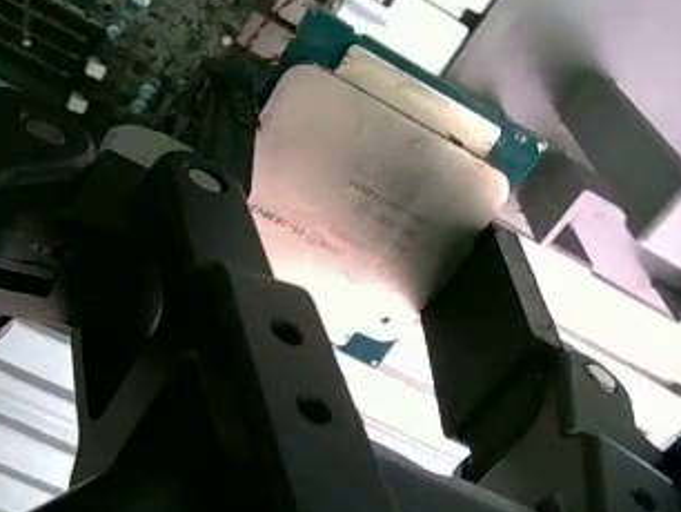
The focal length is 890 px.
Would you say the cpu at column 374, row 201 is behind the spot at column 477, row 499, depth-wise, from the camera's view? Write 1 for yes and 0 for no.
1
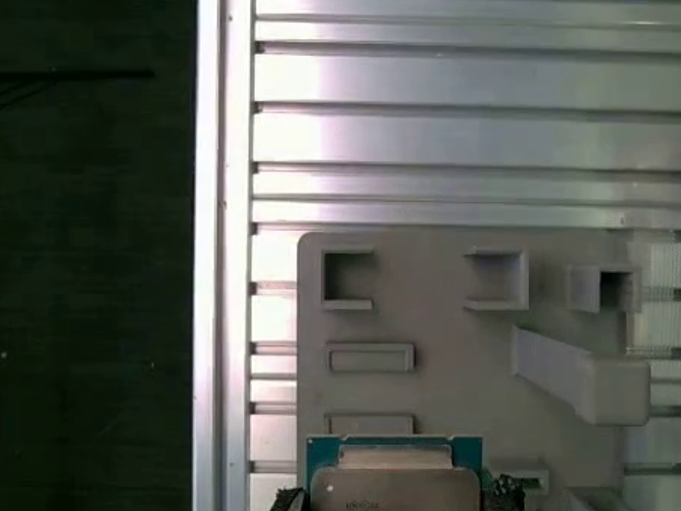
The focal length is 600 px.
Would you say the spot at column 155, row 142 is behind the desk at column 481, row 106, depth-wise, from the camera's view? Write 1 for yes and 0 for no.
1
